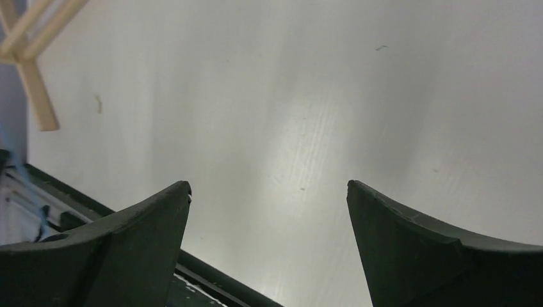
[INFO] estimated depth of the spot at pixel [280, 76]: 29.6 cm.
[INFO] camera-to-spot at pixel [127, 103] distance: 40.3 cm.
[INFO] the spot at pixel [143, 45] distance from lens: 37.5 cm.
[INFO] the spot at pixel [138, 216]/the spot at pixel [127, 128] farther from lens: The spot at pixel [127, 128].
